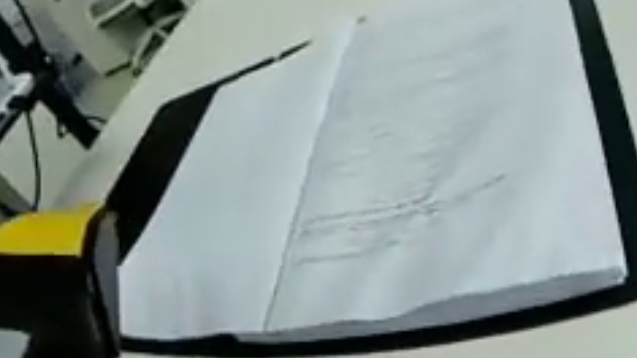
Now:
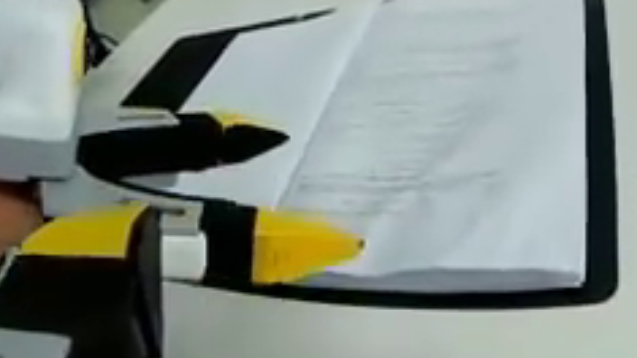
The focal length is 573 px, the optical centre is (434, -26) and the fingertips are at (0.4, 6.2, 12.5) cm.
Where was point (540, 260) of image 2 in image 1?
[573, 263]
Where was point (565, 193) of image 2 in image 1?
[584, 185]
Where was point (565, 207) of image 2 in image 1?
[586, 200]
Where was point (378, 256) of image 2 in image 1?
[396, 293]
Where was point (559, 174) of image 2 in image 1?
[574, 166]
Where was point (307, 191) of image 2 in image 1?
[311, 237]
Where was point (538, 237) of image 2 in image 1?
[563, 238]
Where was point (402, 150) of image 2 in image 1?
[403, 173]
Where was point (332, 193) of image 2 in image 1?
[337, 235]
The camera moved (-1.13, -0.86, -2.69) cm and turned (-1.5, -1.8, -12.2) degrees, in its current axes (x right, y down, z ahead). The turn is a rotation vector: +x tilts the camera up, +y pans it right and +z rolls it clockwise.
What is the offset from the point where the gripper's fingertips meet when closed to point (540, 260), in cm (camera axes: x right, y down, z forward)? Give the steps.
Match in image 1: (573, 263)
Lens distortion: too large to triangulate
Depth by eye ≈ 23.7 cm
Right of the camera ≈ 4.9 cm
Down from the camera ≈ 13.1 cm
From the fingertips = (right, down, depth) - fingertips = (4.9, 13.1, 23.7) - (0.4, 6.2, 12.5) = (4.5, 6.9, 11.2) cm
If I closed now, would that point be between the fingertips? no
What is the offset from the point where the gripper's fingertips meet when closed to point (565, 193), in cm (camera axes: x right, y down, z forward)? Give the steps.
Match in image 1: (584, 185)
Lens distortion: too large to triangulate
Depth by eye ≈ 26.8 cm
Right of the camera ≈ 6.5 cm
Down from the camera ≈ 11.0 cm
From the fingertips = (right, down, depth) - fingertips = (6.5, 11.0, 26.8) - (0.4, 6.2, 12.5) = (6.1, 4.8, 14.3) cm
If I closed now, would that point be between the fingertips? no
